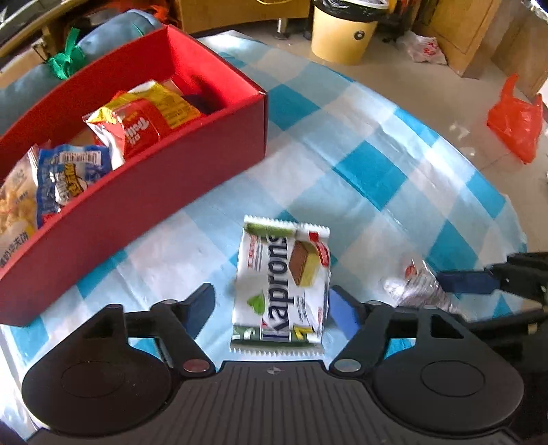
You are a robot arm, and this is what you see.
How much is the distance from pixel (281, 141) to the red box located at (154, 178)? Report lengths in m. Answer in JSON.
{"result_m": 0.119}
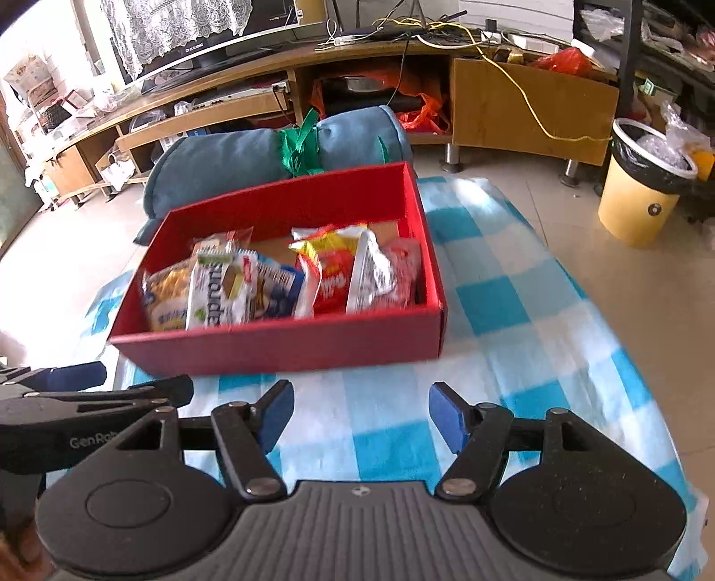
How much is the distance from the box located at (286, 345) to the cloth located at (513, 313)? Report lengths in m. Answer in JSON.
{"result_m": 0.192}
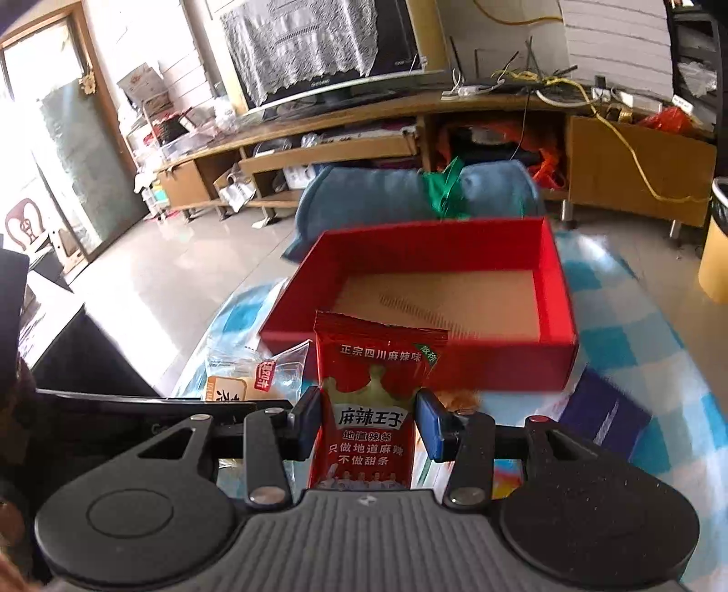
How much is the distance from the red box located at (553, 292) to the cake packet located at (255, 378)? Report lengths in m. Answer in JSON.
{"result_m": 0.279}
